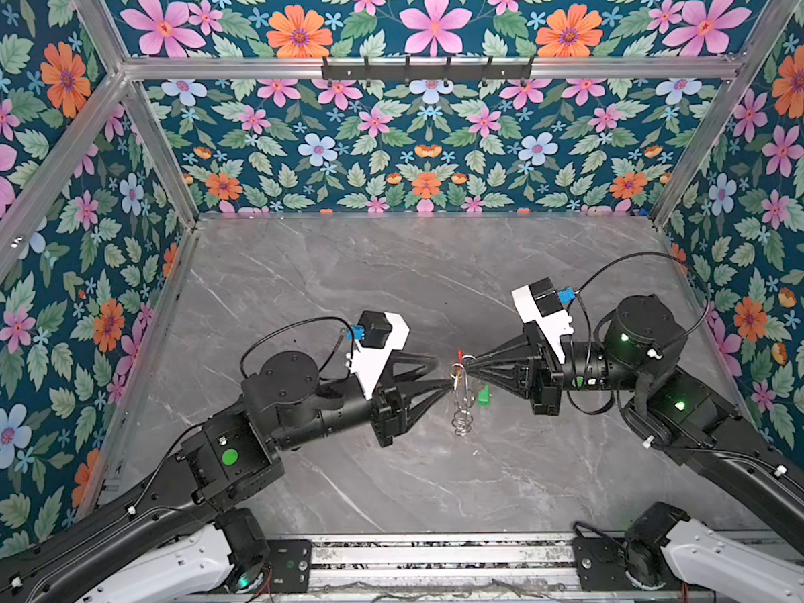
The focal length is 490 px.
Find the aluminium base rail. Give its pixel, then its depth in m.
(513, 565), 0.771 m
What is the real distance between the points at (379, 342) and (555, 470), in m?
0.527
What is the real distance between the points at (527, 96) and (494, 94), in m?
0.070
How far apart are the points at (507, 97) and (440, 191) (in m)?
0.285
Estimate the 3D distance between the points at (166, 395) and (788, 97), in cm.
125.8
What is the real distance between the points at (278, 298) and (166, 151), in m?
0.418
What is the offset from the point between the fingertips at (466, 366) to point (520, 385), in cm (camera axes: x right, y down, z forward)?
6.1, 1.9, -1.4
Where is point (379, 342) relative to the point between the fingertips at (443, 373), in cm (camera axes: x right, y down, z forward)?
-7.5, -5.1, -7.9
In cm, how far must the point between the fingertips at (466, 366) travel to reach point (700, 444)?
24.8
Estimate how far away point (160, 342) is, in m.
1.033
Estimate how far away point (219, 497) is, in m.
0.483
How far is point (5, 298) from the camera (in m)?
0.712
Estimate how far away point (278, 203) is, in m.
1.246
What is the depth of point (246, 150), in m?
1.111
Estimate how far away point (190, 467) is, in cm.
48.0
